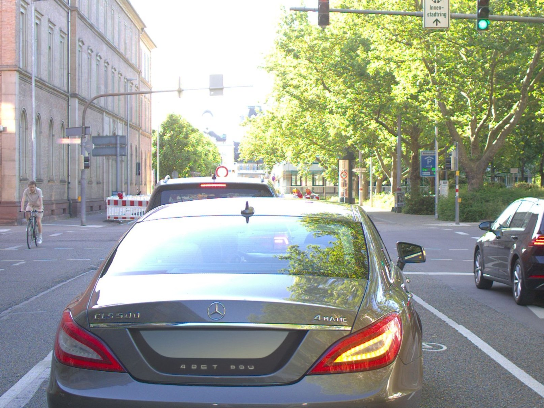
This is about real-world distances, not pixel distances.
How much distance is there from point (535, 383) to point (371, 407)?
4.50 metres

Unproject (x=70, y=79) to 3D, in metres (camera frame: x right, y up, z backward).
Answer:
(-9.37, 5.76, -54.09)

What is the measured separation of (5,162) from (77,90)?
11720 millimetres

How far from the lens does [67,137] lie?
47.9m

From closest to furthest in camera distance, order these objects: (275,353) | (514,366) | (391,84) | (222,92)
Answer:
1. (275,353)
2. (514,366)
3. (222,92)
4. (391,84)

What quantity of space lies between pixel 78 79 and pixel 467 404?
163ft

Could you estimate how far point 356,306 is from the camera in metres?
5.13

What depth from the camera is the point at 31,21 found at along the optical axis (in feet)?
148

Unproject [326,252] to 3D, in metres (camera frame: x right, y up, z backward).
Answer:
(0.28, -0.25, -5.98)

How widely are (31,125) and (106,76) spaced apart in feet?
62.7

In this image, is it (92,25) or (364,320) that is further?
(92,25)

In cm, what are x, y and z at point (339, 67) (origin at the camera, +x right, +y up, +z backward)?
(415, 833, -7128)

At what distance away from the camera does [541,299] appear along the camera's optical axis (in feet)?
48.0

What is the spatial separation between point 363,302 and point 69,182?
163 ft

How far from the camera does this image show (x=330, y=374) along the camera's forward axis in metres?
4.81

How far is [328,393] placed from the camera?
200 inches

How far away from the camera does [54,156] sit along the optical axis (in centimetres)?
5018

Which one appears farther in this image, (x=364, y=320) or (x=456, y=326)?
(x=456, y=326)

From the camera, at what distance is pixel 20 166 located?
145 ft

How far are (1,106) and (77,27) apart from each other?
1242 centimetres

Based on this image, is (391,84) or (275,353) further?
(391,84)

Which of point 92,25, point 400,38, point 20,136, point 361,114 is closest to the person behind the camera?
point 20,136

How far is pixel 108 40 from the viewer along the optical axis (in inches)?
2558
